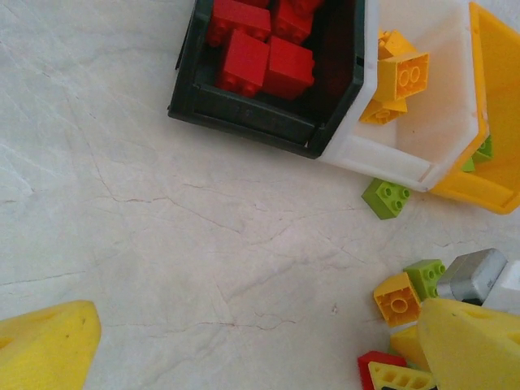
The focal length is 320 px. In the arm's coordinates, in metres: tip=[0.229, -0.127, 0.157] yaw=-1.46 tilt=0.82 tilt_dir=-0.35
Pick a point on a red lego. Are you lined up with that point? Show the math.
Red lego: pixel (246, 54)
Where the gripper would land if lowered vertically: (167, 296)
Gap right in the picture ~ 0.040 m
Gap up in the picture ~ 0.175 m
Picture right, in the arm's axes = (cos(yaw), sin(yaw)) = (cos(-1.46), sin(-1.46)) = (0.111, -0.994)
Picture up, in the arm's axes = (-sin(yaw), cos(yaw)) = (0.994, 0.111)
Move = gap right * picture right + gap up * picture up = 0.040 * (0.111, -0.994) + 0.175 * (0.994, 0.111) = (0.178, -0.020) m
New position = tip + move = (0.229, -0.127) + (0.178, -0.020) = (0.407, -0.147) m
Distance to move = sqrt(0.178**2 + (-0.020)**2) = 0.179 m
Lined up (within 0.02 m)? 0.179 >= 0.02, so no
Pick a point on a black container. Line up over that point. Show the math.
Black container: pixel (301, 126)
Where the gripper would land if lowered vertically: (167, 296)
Gap right in the picture ~ 0.081 m
Gap up in the picture ~ 0.120 m
Picture right, in the arm's axes = (cos(yaw), sin(yaw)) = (cos(-1.46), sin(-1.46)) = (0.111, -0.994)
Picture up, in the arm's axes = (-sin(yaw), cos(yaw)) = (0.994, 0.111)
Move = gap right * picture right + gap up * picture up = 0.081 * (0.111, -0.994) + 0.120 * (0.994, 0.111) = (0.128, -0.067) m
New position = tip + move = (0.229, -0.127) + (0.128, -0.067) = (0.357, -0.194) m
Distance to move = sqrt(0.128**2 + (-0.067)**2) = 0.144 m
Already lined up (within 0.02 m)? 0.144 >= 0.02, so no
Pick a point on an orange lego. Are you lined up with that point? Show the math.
Orange lego: pixel (396, 296)
Where the gripper would land if lowered vertically: (167, 296)
Gap right in the picture ~ 0.188 m
Gap up in the picture ~ -0.006 m
Picture right, in the arm's axes = (cos(yaw), sin(yaw)) = (cos(-1.46), sin(-1.46)) = (0.111, -0.994)
Picture up, in the arm's axes = (-sin(yaw), cos(yaw)) = (0.994, 0.111)
Move = gap right * picture right + gap up * picture up = 0.188 * (0.111, -0.994) + (-0.006) * (0.994, 0.111) = (0.015, -0.188) m
New position = tip + move = (0.229, -0.127) + (0.015, -0.188) = (0.244, -0.315) m
Distance to move = sqrt(0.015**2 + (-0.188)**2) = 0.189 m
Lined up (within 0.02 m)? 0.189 >= 0.02, so no
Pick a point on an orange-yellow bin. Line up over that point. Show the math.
Orange-yellow bin: pixel (491, 187)
Where the gripper would land if lowered vertically: (167, 296)
Gap right in the picture ~ 0.300 m
Gap up in the picture ~ 0.096 m
Picture right, in the arm's axes = (cos(yaw), sin(yaw)) = (cos(-1.46), sin(-1.46)) = (0.111, -0.994)
Picture up, in the arm's axes = (-sin(yaw), cos(yaw)) = (0.994, 0.111)
Move = gap right * picture right + gap up * picture up = 0.300 * (0.111, -0.994) + 0.096 * (0.994, 0.111) = (0.129, -0.288) m
New position = tip + move = (0.229, -0.127) + (0.129, -0.288) = (0.358, -0.415) m
Distance to move = sqrt(0.129**2 + (-0.288)**2) = 0.316 m
Already lined up (within 0.02 m)? 0.316 >= 0.02, so no
